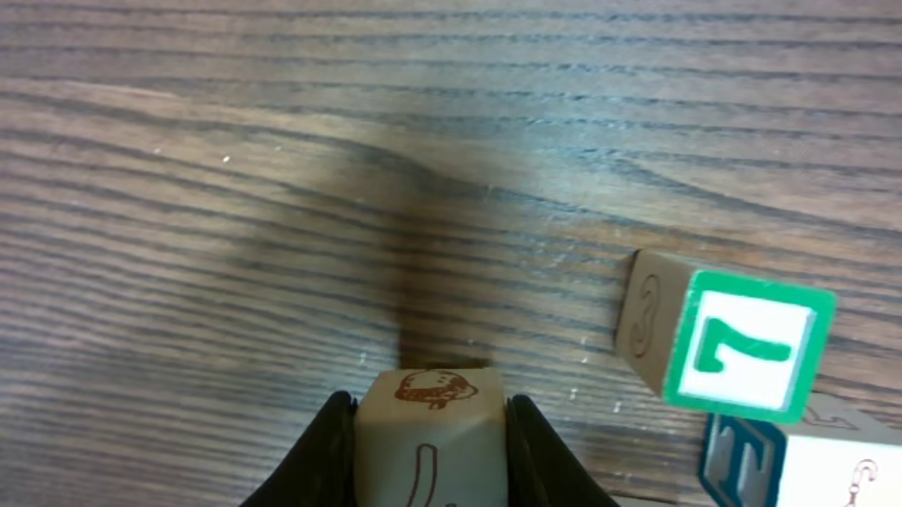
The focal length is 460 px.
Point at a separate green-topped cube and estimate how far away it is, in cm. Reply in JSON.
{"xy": [722, 330], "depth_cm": 9.2}
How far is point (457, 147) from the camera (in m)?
0.12
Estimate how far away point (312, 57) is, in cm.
11.8
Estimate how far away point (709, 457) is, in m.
0.12
